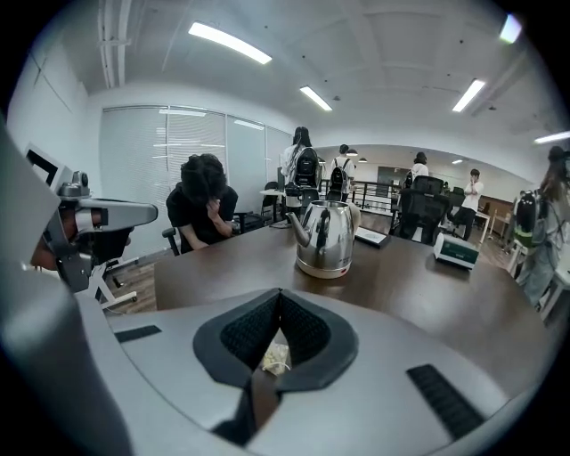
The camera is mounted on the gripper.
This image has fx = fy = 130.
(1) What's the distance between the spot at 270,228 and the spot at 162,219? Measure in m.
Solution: 2.21 metres
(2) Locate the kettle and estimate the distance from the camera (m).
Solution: 325,238, 0.30 metres
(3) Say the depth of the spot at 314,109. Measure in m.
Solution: 3.50 metres
